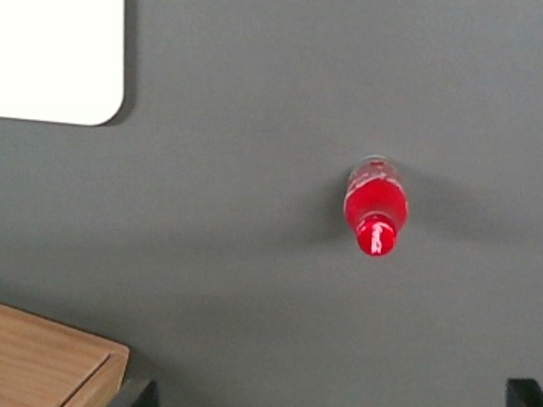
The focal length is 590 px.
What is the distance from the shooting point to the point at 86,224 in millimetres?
632

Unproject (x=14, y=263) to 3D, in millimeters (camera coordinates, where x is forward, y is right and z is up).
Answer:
(656, -261, -62)

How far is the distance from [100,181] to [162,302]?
0.139 meters

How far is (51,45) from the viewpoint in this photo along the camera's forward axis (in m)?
0.590

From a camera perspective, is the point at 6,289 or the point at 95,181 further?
the point at 6,289

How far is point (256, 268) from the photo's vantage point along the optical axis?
0.614m

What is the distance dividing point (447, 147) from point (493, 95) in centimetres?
6.6

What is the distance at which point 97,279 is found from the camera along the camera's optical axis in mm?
645

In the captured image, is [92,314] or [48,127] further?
[92,314]

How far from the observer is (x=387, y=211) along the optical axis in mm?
419

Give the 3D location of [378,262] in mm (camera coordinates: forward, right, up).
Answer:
(592, 109, -60)

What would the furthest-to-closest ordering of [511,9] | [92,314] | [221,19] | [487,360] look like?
[92,314] → [487,360] → [221,19] → [511,9]

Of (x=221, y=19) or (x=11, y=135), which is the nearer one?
(x=221, y=19)

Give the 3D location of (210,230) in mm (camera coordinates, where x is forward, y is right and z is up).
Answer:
(612, -59, -27)

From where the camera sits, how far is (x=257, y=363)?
64.1cm

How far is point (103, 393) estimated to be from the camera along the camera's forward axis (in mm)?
607

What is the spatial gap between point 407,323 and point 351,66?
0.881ft

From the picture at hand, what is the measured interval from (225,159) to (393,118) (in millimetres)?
169

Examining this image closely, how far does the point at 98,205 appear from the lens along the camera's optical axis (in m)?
0.625

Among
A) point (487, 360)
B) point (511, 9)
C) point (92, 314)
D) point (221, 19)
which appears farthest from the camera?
point (92, 314)

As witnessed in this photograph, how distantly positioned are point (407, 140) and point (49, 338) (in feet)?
1.336

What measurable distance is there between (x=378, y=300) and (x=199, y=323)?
0.621 ft

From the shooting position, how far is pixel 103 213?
0.626 meters
